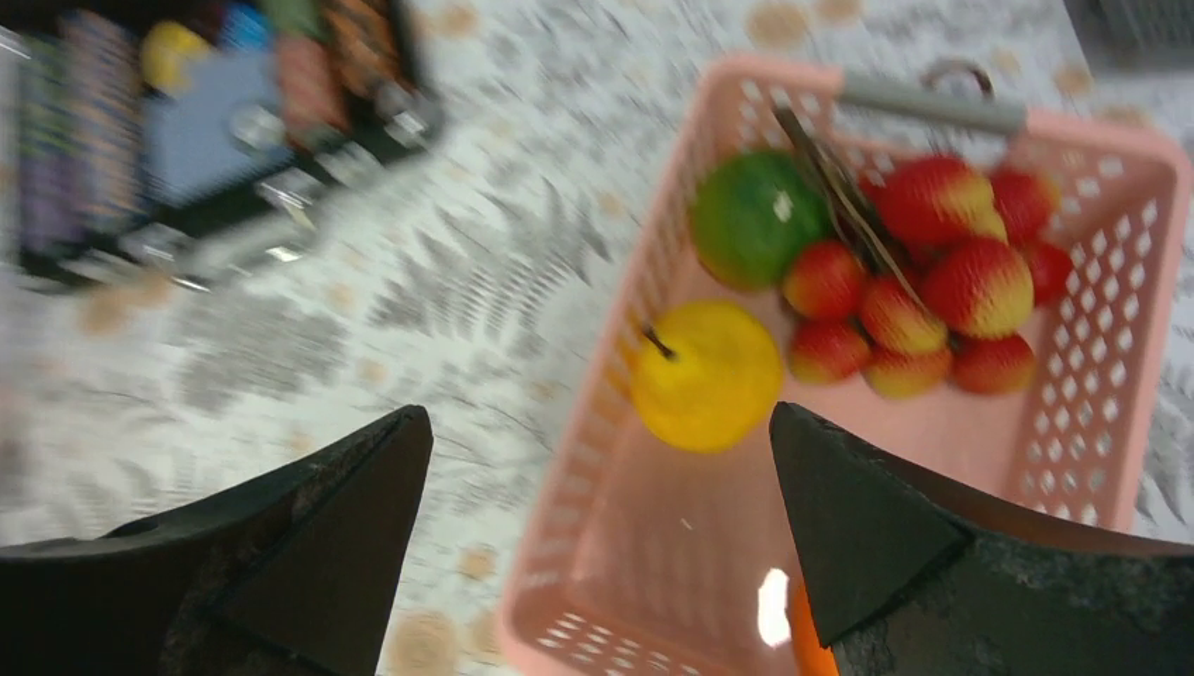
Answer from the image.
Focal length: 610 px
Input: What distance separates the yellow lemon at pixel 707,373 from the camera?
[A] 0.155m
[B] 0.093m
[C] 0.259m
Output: C
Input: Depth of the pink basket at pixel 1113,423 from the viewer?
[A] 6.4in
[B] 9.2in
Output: B
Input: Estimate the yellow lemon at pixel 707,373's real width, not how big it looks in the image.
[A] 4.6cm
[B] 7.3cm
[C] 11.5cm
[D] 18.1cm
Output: B
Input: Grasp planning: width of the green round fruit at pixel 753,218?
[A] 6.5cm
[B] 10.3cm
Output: A
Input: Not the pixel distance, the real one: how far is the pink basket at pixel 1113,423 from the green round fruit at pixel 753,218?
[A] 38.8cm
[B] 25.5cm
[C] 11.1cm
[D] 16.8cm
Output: D
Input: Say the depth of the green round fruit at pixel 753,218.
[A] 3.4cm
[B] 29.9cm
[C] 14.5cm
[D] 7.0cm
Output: B
